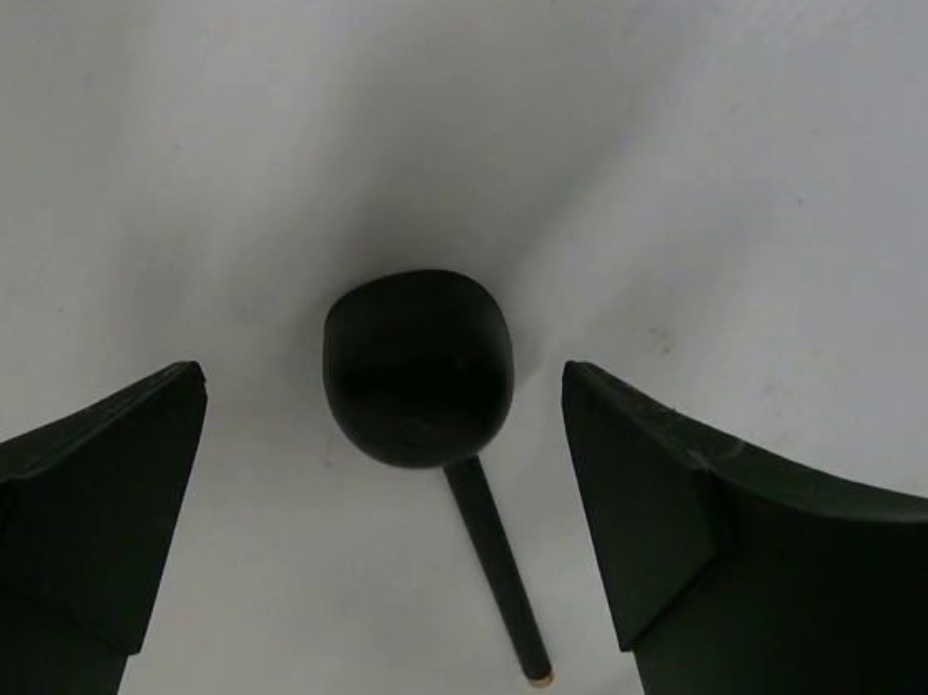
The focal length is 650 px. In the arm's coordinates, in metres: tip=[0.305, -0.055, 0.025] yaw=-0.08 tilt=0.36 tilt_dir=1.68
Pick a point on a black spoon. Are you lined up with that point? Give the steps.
Black spoon: pixel (419, 354)
Spot straight below the gripper: (378, 376)
Gap right in the image ~ 0.010 m
Gap up in the image ~ 0.011 m
Image right, in the arm's axes = (cos(yaw), sin(yaw)) = (cos(-0.08), sin(-0.08)) = (0.997, -0.080)
Image up, in the arm's axes = (-sin(yaw), cos(yaw)) = (0.080, 0.997)
Move = gap right * image right + gap up * image up = 0.010 * (0.997, -0.080) + 0.011 * (0.080, 0.997) = (0.011, 0.010) m
Goal = tip + move = (0.305, -0.055) + (0.011, 0.010) = (0.316, -0.045) m
Length of the move = sqrt(0.011**2 + 0.010**2) = 0.015 m
Lined up (within 0.02 m)? 0.015 < 0.02, so yes
